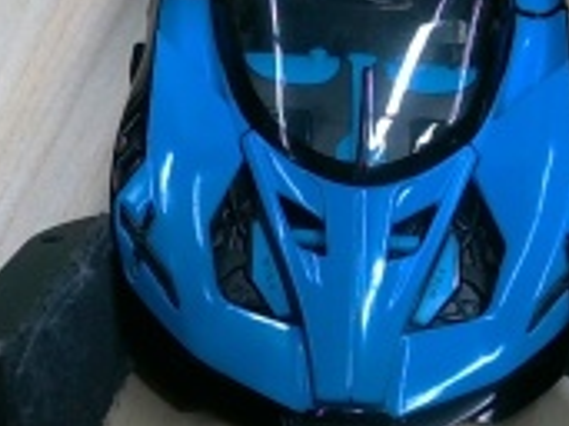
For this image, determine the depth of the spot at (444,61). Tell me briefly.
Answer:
About 3.4 inches.
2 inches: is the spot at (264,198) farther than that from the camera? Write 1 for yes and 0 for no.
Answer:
1
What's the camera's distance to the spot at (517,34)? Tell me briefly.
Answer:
It's about 3.5 inches away.
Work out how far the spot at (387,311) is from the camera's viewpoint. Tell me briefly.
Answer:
Somewhere near 3.1 inches.
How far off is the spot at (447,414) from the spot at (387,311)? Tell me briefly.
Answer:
Roughly 0.5 inches in a straight line.
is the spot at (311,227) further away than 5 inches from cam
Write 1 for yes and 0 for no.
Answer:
0
